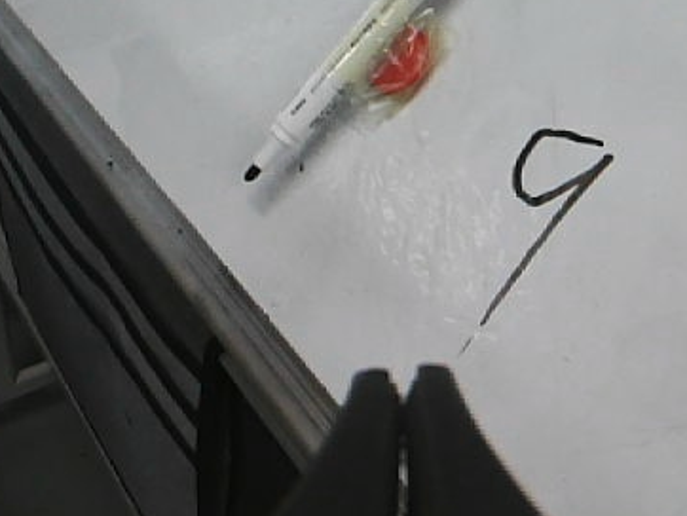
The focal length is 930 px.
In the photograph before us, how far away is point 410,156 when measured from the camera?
345mm

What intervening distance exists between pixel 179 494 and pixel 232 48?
0.349 meters

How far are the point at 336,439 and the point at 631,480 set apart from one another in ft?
0.631

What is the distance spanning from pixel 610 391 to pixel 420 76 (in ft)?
0.473

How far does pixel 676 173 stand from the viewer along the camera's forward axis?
279mm

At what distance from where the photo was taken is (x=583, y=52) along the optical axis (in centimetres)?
31.1

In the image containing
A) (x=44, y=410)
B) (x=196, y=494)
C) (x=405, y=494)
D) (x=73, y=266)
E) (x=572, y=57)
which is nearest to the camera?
(x=405, y=494)

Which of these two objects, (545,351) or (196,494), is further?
(196,494)

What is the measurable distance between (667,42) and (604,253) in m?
0.073

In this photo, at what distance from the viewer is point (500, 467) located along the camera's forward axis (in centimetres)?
8.6

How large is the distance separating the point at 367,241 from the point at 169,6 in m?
0.189

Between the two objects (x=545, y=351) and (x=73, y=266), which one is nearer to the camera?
(x=545, y=351)

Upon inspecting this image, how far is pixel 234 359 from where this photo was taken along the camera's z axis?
1.203 ft

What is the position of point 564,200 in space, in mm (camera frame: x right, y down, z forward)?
(73, -19, 301)

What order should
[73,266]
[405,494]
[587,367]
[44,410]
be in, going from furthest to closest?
1. [44,410]
2. [73,266]
3. [587,367]
4. [405,494]

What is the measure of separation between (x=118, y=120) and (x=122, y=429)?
0.348 m

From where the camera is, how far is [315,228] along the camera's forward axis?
363 millimetres

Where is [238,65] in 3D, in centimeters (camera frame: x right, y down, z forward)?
(-4.7, -8.7, 41.7)

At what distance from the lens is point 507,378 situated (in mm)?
293

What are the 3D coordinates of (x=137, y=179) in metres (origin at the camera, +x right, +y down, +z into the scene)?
(-0.094, -0.036, 0.432)

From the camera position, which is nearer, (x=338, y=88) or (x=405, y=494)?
(x=405, y=494)

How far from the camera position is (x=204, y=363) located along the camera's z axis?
51.7cm

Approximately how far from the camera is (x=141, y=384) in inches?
24.94
